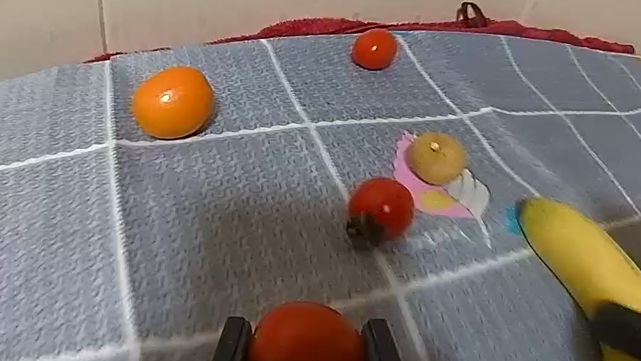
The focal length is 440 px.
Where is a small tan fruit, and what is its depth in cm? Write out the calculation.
Location: (437, 157)
Opposite edges: (416, 136), (455, 176)
Apparent size = √((455 - 416)² + (176 - 136)²) = 56 px
Real size ≈ 2.8 cm
Depth = focal length · real size / apparent size = 440 · 2.8 / 56 = 22.0 cm
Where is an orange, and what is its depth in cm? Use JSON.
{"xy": [172, 105], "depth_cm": 19.8}
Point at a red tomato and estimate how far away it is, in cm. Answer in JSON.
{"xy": [305, 357], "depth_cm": 10.2}
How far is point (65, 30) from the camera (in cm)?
25.9
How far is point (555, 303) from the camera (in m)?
0.19
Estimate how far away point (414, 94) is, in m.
0.28
